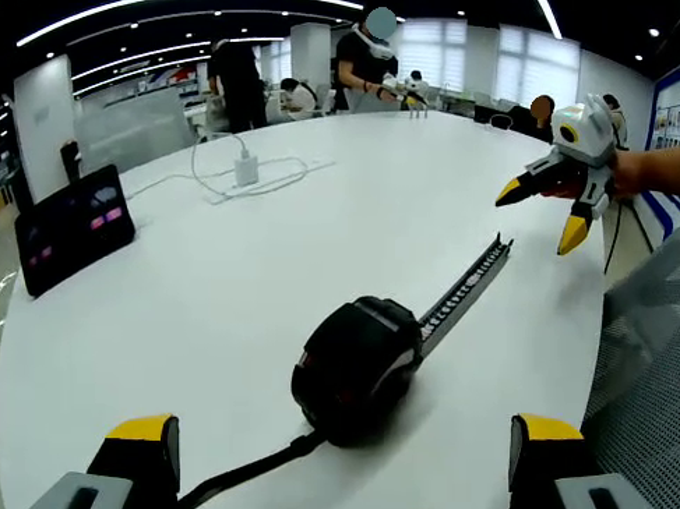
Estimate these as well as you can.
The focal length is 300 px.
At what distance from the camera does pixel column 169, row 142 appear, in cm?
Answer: It's about 98.4 cm away.
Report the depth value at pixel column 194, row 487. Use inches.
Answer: I'd estimate 5.2 in.
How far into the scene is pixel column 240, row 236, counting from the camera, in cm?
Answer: 39.5 cm from the camera.
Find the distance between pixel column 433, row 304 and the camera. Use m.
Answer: Somewhere near 0.282 m.
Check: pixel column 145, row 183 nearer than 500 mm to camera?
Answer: no
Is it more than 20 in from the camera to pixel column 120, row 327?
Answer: no
